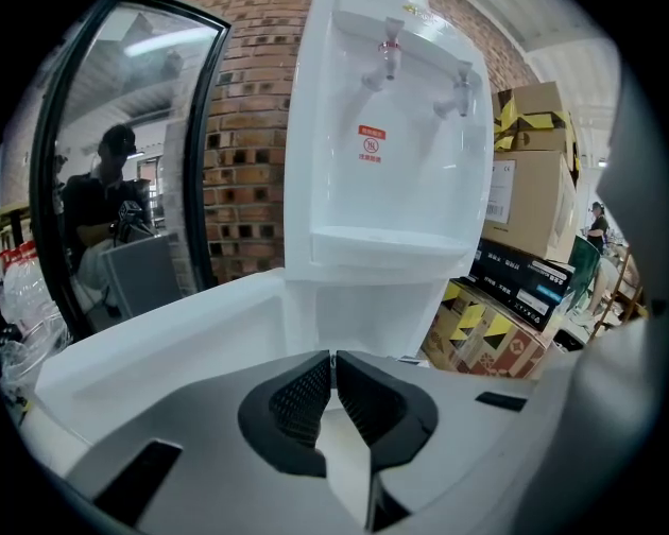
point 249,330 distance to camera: 15 centimetres
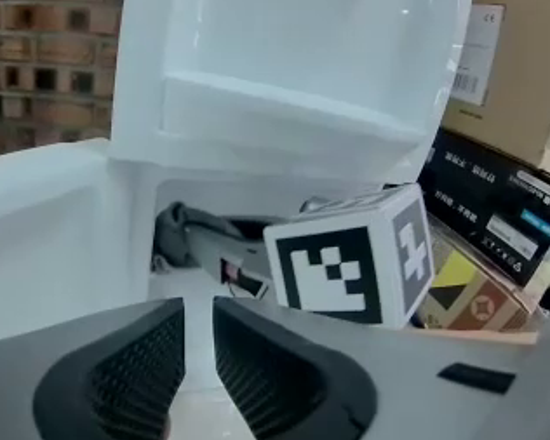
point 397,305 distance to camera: 13 centimetres
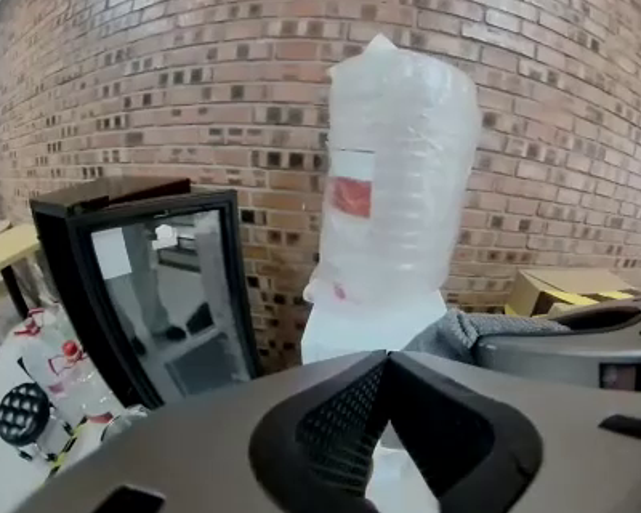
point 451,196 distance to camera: 29 centimetres
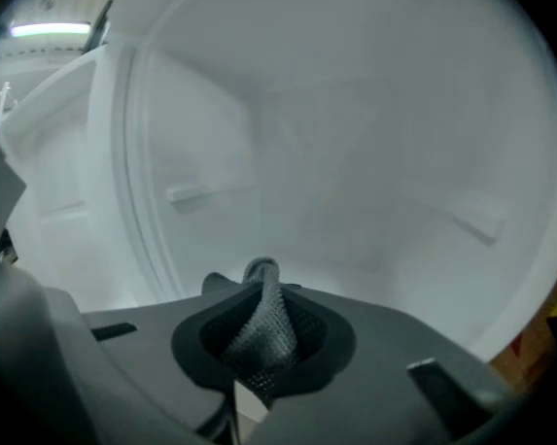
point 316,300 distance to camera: 8 centimetres
